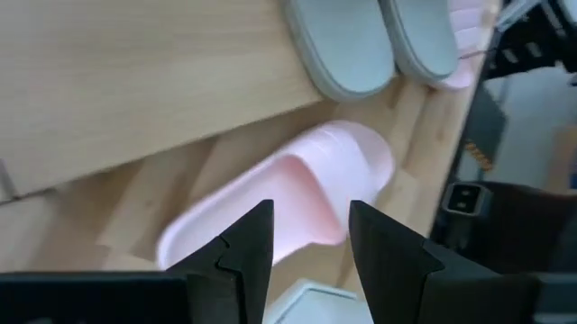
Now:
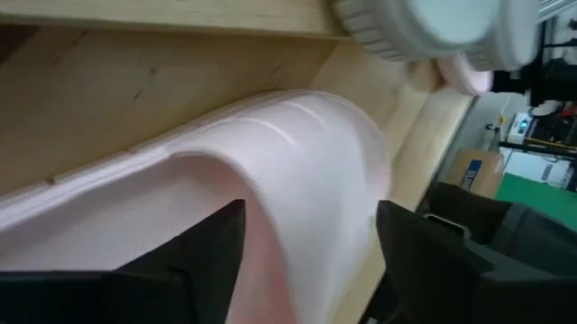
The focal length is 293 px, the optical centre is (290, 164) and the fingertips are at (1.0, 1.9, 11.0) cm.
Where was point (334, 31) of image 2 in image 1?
[322, 96]
